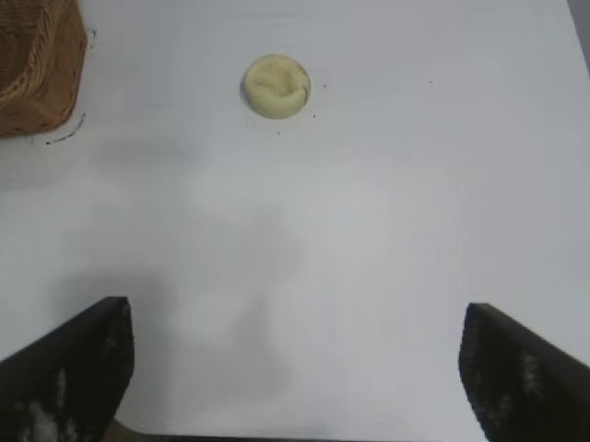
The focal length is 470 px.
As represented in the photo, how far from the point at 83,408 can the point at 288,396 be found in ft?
0.87

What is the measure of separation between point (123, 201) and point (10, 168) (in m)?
0.12

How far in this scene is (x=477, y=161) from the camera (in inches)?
16.15

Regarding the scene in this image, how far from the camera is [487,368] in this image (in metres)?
0.11

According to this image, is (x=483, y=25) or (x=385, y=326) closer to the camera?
(x=385, y=326)

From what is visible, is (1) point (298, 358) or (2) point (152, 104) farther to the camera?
(2) point (152, 104)

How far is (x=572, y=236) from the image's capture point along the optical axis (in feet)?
1.22

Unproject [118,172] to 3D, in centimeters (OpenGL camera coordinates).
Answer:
(-16.6, 3.5, -44.0)

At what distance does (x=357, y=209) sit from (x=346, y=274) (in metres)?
0.06

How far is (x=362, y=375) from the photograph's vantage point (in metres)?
0.34

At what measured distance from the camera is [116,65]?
0.50 meters

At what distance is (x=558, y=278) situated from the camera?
0.36m

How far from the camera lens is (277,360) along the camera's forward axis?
35.2 centimetres

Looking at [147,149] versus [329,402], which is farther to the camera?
[147,149]

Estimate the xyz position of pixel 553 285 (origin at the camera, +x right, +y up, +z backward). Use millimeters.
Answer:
(192, -56, -358)

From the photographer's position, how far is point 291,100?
0.43 metres

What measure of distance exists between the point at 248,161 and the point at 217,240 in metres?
0.08

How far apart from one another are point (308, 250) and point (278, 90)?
150 mm

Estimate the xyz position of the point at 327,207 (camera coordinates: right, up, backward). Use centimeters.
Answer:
(2.5, 0.3, -40.3)

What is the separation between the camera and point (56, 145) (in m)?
0.46

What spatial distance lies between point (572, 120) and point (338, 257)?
242 mm
